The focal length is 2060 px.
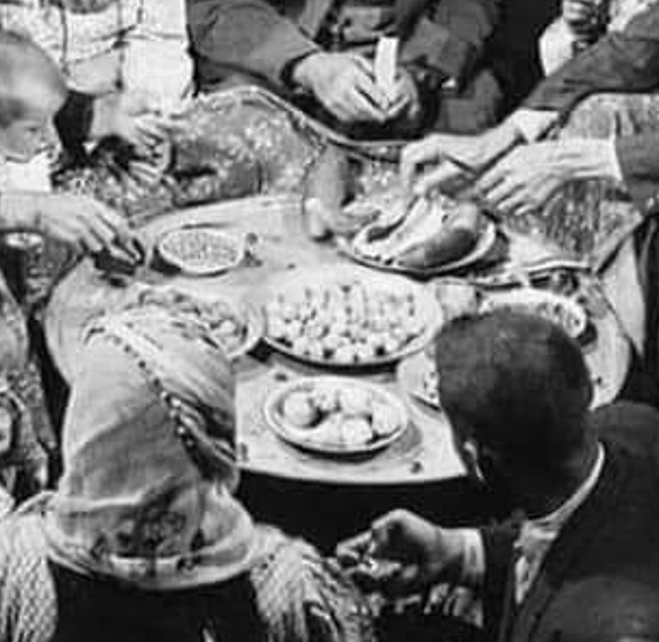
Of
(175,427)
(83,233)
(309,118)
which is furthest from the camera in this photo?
(309,118)

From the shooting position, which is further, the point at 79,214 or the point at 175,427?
the point at 79,214

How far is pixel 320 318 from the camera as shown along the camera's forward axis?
4.18m

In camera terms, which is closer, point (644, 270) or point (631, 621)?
point (631, 621)

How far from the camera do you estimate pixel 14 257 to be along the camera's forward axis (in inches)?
174

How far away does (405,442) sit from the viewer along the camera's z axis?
3896 millimetres

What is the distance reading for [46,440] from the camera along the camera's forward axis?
161 inches

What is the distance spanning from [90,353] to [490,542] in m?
0.86

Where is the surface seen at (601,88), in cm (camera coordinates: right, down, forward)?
(65, -56, 497)

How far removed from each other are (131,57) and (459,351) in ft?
6.75

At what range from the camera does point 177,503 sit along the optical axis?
3.10 metres

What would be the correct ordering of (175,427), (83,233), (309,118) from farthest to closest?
(309,118) > (83,233) > (175,427)

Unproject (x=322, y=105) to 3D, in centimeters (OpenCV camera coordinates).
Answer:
(-2, -54, 515)

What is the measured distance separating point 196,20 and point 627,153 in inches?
51.9

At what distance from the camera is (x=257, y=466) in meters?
3.79

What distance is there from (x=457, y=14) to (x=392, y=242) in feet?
3.71

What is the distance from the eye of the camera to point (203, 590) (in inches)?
126

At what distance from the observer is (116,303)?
4.26 metres

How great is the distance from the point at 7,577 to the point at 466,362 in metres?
0.80

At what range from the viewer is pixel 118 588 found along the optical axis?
10.4 ft

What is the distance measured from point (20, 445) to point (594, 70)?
5.93 feet

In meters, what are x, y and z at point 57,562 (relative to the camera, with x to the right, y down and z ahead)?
(-0.42, 0.37, 3.18)
